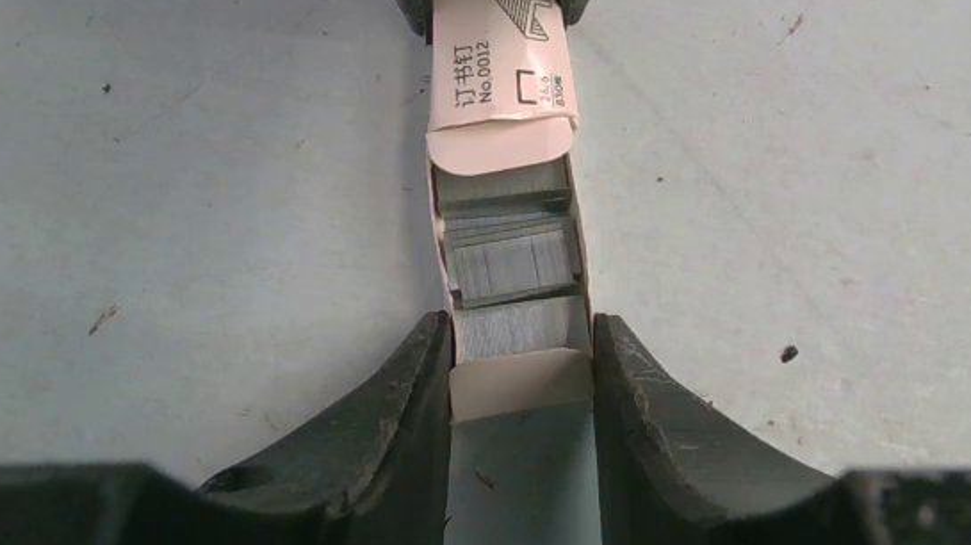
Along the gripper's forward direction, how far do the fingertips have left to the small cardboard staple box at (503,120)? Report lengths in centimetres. 2.8 cm
